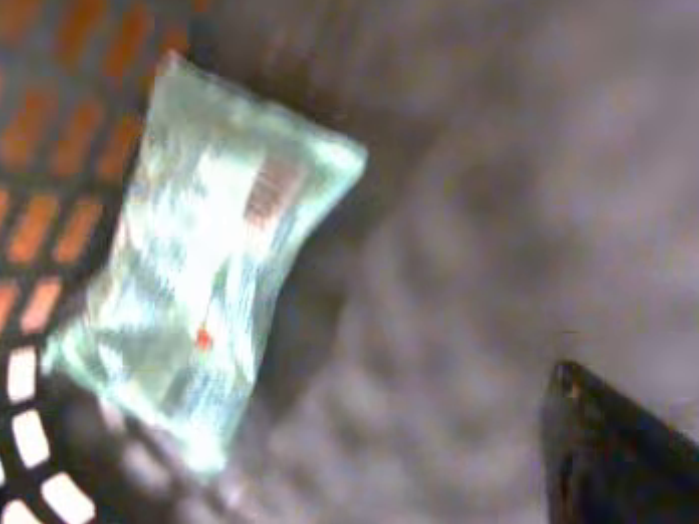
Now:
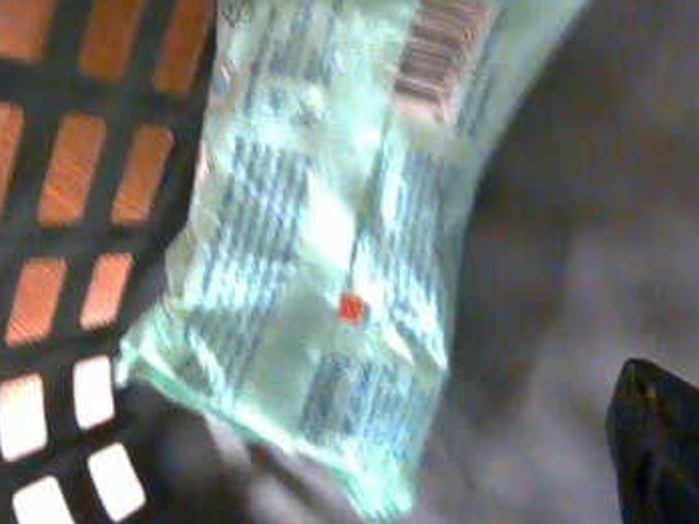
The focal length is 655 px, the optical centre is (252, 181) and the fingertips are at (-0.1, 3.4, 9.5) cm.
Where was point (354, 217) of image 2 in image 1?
[211, 286]
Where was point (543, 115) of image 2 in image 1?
[330, 234]
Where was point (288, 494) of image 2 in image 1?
[147, 453]
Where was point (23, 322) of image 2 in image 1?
out of view
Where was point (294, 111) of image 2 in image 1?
[183, 213]
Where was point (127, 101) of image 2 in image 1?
[77, 187]
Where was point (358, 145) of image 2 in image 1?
[218, 243]
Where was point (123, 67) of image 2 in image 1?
[79, 166]
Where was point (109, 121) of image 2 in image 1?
[61, 199]
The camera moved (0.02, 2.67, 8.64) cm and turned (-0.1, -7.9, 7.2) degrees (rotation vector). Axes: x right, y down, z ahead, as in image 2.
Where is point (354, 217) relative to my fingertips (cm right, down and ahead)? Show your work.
Same point in image 1: (211, 286)
Lens distortion: small
With the camera's turn undone = (211, 286) rotated by (0.1, 7.9, -7.2) degrees = (315, 284)
Parallax in y = 284 - 217 = 67 px
Pixels from centre = 284 - 181 = 103 px
Depth = (focal length * move down - pixels from centre * move ahead) / parallax = (655 * 2.67 - 103 * 8.64) / 67 = (1748.85 - 889.92) / 67 = 858.93 / 67 = 12.8 cm
Right of the camera = (x - centre x) * depth / focal length = (354 - 252) * 12.8 / 655 = 2.0 cm
Down from the camera = (y - centre y) * depth / focal length = (217 - 181) * 12.8 / 655 = 0.7 cm
Offset = (right, down, depth) - fingertips = (2.0, 0.7, 12.8) - (-0.1, 3.4, 9.5) = (2.1, -2.7, 3.3) cm
Between the fingers? no
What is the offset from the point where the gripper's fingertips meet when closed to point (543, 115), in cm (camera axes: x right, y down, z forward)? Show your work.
Same point in image 1: (330, 234)
Lens distortion: small
With the camera's turn undone = (330, 234) rotated by (0.1, 7.9, -7.2) degrees = (430, 218)
Parallax in x = 430 - 543 = -113 px
Pixels from centre = 430 - 252 = 178 px
Depth = (focal length * move right - pixels from centre * move ahead) / parallax = (655 * 0.02 - 178 * 8.64) / (-113) = (13.1 - 1537.92) / (-113) = -1524.82 / (-113) = 13.5 cm
Right of the camera = (x - centre x) * depth / focal length = (543 - 252) * 13.5 / 655 = 6.0 cm
Down from the camera = (y - centre y) * depth / focal length = (115 - 181) * 13.5 / 655 = -1.4 cm
Offset = (right, down, depth) - fingertips = (6.0, -1.4, 13.5) - (-0.1, 3.4, 9.5) = (6.1, -4.8, 4.0) cm
Between the fingers? no
